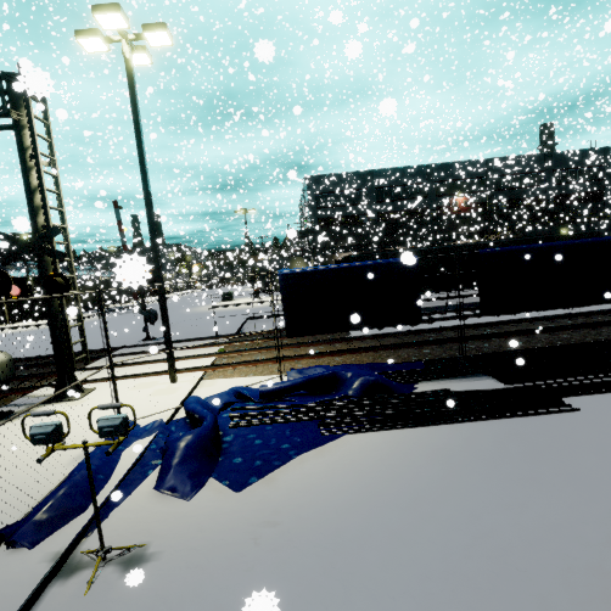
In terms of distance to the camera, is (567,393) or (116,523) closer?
(116,523)

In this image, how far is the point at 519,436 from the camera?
663cm

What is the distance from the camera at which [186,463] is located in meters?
6.12

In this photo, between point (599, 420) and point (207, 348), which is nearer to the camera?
point (599, 420)

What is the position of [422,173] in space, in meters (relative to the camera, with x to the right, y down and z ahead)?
(15.49, -17.44, 52.65)

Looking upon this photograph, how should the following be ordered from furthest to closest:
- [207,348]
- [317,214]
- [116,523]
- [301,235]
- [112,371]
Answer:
[301,235]
[317,214]
[207,348]
[112,371]
[116,523]

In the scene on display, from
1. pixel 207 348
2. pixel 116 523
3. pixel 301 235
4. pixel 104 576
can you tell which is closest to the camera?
pixel 104 576

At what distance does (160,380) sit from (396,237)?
4585 cm

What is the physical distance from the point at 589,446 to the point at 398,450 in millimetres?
2890

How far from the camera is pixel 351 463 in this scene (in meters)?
6.22

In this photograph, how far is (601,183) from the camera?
5413cm

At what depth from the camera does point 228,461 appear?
6564mm

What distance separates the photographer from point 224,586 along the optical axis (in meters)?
3.94

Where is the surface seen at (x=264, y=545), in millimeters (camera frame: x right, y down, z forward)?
(-485, 2819, 4477)

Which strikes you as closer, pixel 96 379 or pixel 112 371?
pixel 112 371

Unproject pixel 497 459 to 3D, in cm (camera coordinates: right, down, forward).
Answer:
(291, 236, 596)

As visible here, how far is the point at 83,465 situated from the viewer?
20.1ft

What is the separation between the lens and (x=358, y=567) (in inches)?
159

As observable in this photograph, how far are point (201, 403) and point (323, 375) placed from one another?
2907mm

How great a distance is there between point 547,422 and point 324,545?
4.93m

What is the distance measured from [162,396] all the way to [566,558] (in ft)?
30.0

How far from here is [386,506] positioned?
5027mm

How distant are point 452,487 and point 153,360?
12237 millimetres
